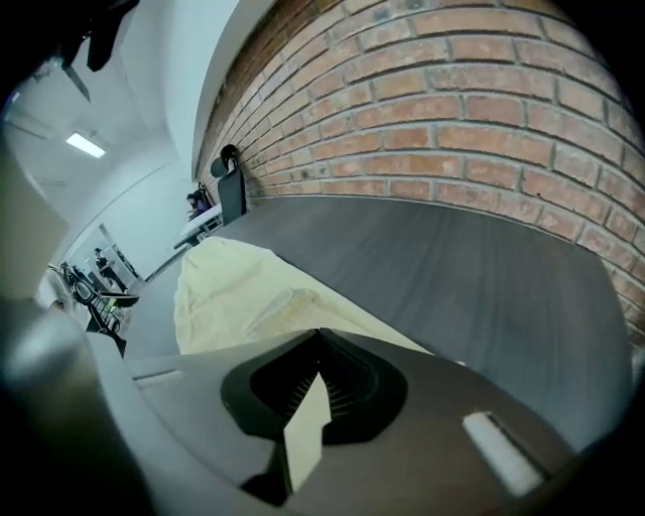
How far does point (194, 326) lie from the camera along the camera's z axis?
8.48 inches

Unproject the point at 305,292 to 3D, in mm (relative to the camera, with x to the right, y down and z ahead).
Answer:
(-20, 55, 212)

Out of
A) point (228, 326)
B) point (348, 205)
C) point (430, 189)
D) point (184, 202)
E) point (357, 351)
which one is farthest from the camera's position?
point (184, 202)

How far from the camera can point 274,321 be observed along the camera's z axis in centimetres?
18.7

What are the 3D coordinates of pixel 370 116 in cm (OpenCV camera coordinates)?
(11.6, -31.9, 27.1)

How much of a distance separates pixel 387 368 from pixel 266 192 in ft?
3.07

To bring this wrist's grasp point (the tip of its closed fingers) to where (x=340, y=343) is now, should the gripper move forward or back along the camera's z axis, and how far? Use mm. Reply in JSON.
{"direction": "back", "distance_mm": 23}

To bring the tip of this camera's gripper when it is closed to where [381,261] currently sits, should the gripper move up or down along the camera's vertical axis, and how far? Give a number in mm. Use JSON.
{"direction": "up", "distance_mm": 42}

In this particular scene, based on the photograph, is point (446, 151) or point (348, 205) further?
point (348, 205)

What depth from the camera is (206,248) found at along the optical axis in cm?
47.5

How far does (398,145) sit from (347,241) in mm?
253

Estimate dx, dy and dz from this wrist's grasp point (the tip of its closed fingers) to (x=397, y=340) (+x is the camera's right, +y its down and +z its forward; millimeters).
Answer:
(83, 32, 23)

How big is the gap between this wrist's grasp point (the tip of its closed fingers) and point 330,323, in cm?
6.9

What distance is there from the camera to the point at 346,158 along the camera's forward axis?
38.8cm

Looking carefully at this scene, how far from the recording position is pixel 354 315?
166mm

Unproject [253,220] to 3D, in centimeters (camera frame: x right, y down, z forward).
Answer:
(-26.2, -13.4, 56.4)

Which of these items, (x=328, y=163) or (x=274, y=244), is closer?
(x=274, y=244)

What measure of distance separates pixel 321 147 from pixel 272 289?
17.04 inches

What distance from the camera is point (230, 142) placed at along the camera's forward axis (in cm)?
77.0

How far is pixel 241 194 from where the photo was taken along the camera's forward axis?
29.18 inches

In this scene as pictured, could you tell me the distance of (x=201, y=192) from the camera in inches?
99.67

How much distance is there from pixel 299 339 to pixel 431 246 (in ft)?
0.77

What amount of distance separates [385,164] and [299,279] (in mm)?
336

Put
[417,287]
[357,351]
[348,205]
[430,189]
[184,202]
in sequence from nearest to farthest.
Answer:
[357,351] < [417,287] < [430,189] < [348,205] < [184,202]

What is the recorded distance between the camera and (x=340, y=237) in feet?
0.98

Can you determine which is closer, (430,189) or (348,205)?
(430,189)

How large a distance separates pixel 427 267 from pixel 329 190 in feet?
1.38
